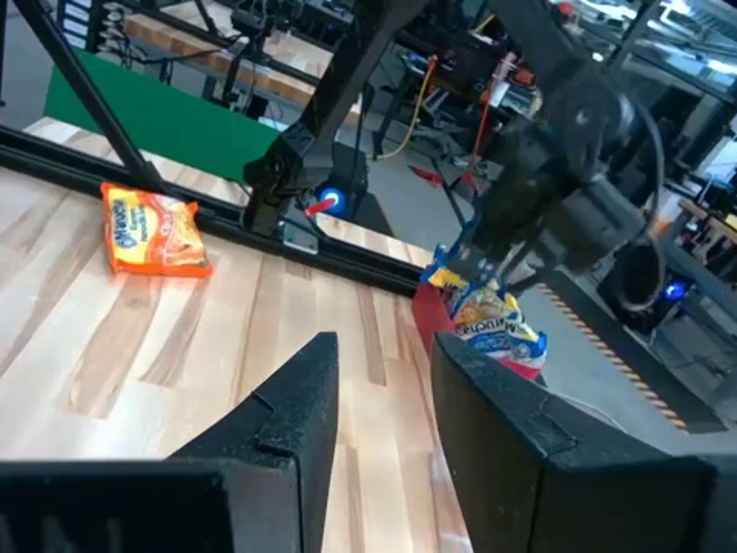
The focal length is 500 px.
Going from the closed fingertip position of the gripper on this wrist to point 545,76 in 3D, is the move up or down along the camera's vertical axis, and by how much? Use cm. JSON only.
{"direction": "up", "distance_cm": 19.8}

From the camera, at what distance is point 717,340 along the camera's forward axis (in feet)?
10.993

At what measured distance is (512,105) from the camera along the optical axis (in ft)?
13.288

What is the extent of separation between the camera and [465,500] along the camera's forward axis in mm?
86

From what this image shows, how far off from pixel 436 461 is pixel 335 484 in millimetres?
121

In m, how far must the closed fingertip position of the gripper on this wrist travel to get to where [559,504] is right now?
0.056

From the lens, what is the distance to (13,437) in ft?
1.130

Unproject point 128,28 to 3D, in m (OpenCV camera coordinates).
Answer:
(-0.756, -0.781, 1.533)

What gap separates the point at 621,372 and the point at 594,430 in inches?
122.75

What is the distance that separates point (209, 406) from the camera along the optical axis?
0.442m

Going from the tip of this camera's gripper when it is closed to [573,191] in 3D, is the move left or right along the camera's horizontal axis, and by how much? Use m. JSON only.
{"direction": "right", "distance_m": 0.177}

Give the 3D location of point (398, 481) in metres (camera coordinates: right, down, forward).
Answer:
(0.027, 0.189, 0.463)

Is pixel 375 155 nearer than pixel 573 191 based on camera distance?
No

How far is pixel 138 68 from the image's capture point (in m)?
1.632

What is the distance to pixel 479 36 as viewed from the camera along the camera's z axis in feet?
12.197

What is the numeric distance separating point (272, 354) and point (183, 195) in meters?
0.290

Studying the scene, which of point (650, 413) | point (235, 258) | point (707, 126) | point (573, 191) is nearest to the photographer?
point (573, 191)

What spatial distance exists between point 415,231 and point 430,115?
144.4cm

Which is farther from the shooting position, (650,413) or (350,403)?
(650,413)

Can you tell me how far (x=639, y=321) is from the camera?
342.2 centimetres

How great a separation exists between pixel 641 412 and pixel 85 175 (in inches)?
107.03

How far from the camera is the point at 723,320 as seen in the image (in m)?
3.356

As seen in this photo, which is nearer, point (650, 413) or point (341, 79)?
point (341, 79)

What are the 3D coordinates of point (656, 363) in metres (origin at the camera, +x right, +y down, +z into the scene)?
(1.755, 0.529, 3.112)

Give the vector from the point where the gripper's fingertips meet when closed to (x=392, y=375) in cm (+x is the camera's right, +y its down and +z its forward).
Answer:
(2.1, 9.7, 47.7)

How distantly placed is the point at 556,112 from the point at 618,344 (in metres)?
3.059

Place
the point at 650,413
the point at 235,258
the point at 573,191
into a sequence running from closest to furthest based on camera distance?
the point at 573,191 < the point at 235,258 < the point at 650,413
